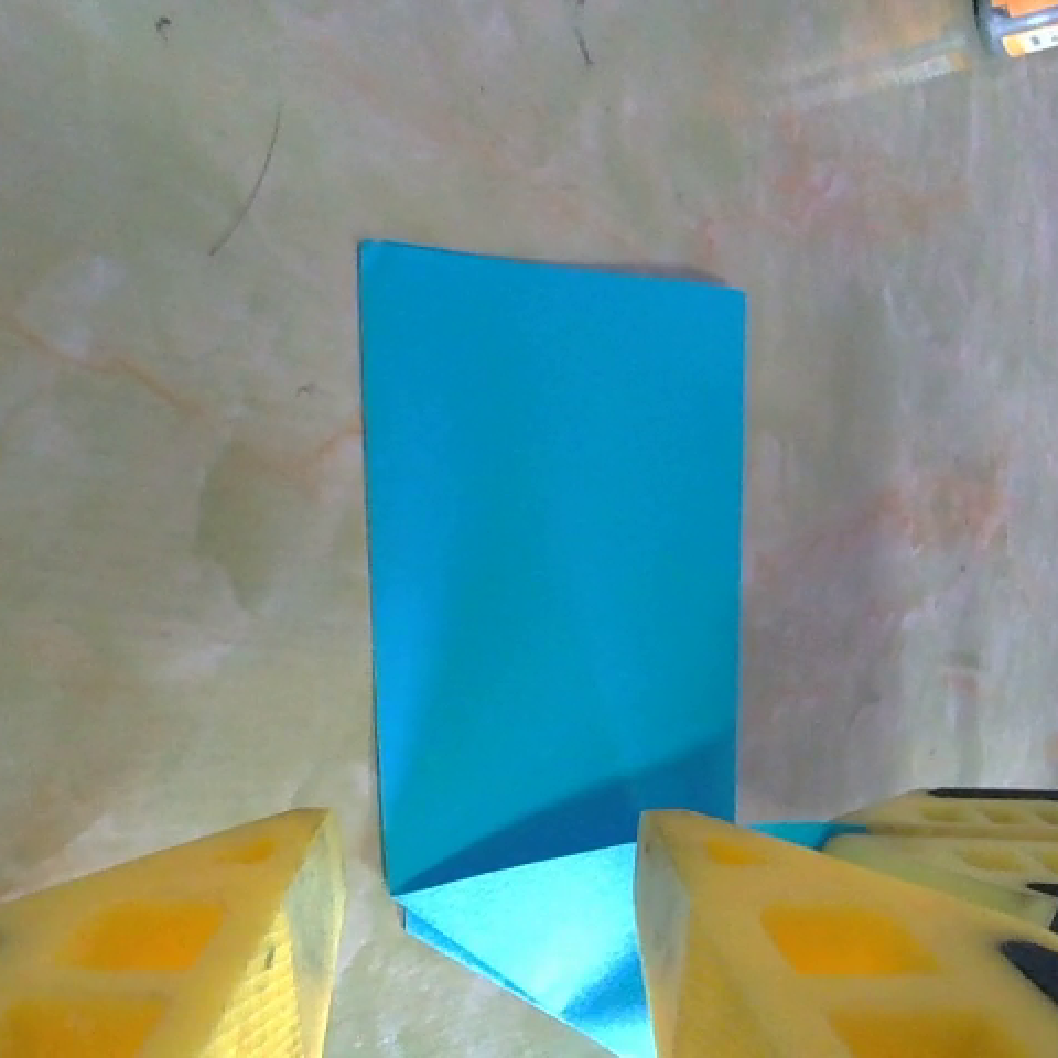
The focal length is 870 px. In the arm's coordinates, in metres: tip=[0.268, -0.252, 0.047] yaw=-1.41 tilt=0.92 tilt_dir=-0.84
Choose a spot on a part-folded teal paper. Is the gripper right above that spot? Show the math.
Part-folded teal paper: at (554, 406)
Where the gripper would land: (304, 734)
Error right in the picture ≈ 0.049 m
Error up in the picture ≈ 0.047 m
Picture right, in the arm's axes = (cos(yaw), sin(yaw)) = (cos(-1.41), sin(-1.41)) = (0.160, -0.987)
Picture up, in the arm's axes = (-sin(yaw), cos(yaw)) = (0.987, 0.160)
Move = error right × picture right + error up × picture up = 0.049 × (0.160, -0.987) + 0.047 × (0.987, 0.160) = (0.054, -0.041) m
New position = tip + move = (0.268, -0.252) + (0.054, -0.041) = (0.322, -0.293) m
Distance to move = √(0.054² + (-0.041)²) = 0.068 m
Lined up (within 0.02 m)? 0.068 ≥ 0.02, so no
